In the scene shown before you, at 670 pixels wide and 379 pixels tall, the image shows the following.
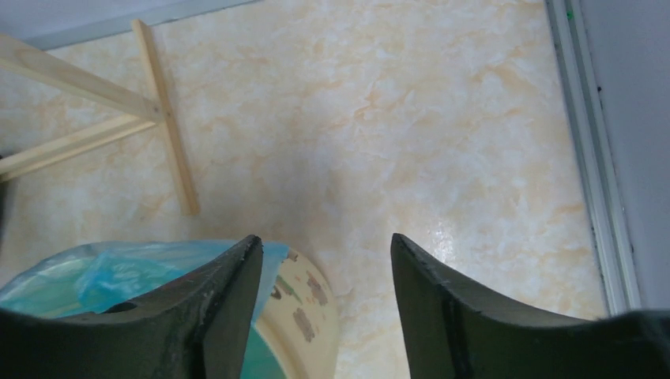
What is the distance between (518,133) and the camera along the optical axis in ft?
1.34

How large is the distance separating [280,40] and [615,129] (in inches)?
17.06

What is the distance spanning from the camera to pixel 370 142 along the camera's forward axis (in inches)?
16.87

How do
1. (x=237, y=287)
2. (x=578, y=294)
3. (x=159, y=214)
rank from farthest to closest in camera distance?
(x=159, y=214) > (x=578, y=294) > (x=237, y=287)

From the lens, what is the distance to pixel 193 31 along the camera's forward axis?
0.46 m

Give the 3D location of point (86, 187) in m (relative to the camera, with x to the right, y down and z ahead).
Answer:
(-0.348, -0.006, 0.473)

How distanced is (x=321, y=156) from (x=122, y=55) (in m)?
0.32

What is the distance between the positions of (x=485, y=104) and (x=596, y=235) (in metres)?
0.20

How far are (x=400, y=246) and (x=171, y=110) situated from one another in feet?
1.43

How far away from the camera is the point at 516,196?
405mm

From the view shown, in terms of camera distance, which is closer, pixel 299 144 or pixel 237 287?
pixel 237 287

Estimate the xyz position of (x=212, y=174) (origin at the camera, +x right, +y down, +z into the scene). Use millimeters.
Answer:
(-163, -22, 452)

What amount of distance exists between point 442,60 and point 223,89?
0.29 meters

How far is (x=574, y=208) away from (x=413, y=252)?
1.237ft

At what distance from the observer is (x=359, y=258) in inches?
16.71

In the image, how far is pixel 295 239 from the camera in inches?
17.13

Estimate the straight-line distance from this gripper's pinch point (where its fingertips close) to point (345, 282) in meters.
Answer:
0.29

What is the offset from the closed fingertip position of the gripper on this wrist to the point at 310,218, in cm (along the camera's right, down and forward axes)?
(-2.7, 1.3, 28.5)

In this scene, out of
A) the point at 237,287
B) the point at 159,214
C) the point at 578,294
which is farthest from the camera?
the point at 159,214

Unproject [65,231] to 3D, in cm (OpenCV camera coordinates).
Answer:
(-37.9, 5.6, 47.4)

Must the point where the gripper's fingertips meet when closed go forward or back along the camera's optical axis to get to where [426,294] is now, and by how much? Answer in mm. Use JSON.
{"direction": "back", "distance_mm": 56}

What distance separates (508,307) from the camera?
0.239 ft

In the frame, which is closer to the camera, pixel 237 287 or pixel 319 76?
pixel 237 287

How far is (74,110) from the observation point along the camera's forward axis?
48.1cm

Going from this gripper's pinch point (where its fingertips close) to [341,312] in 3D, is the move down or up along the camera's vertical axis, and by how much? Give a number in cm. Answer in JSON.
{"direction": "down", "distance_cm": 12.9}

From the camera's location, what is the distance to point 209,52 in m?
0.46

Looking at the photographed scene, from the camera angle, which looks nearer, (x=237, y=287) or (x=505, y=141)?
(x=237, y=287)
